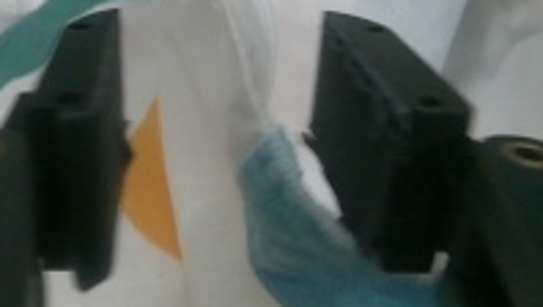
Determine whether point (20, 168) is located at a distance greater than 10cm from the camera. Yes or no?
No.
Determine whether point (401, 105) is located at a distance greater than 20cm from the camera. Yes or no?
No.
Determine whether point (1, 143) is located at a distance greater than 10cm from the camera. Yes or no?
No.
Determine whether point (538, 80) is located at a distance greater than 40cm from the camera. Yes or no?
No.
